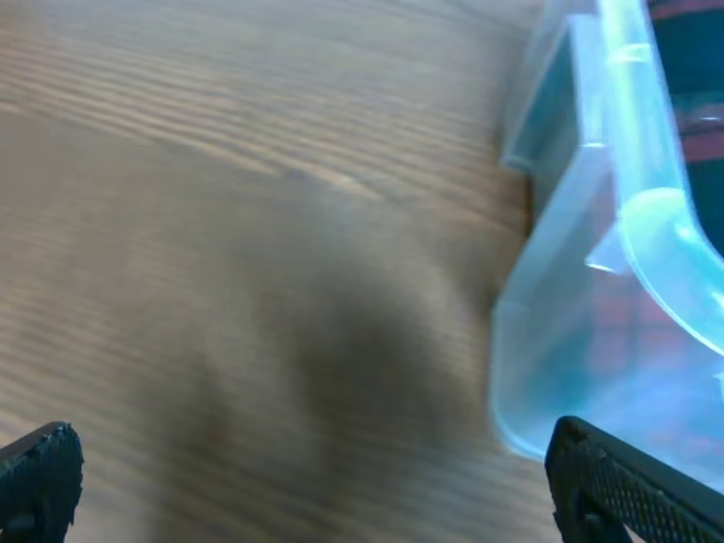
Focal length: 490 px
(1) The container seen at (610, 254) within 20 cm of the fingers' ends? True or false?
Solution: true
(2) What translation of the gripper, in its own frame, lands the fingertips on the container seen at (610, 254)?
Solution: 7.2 cm right, 2.6 cm up and 3.3 cm forward
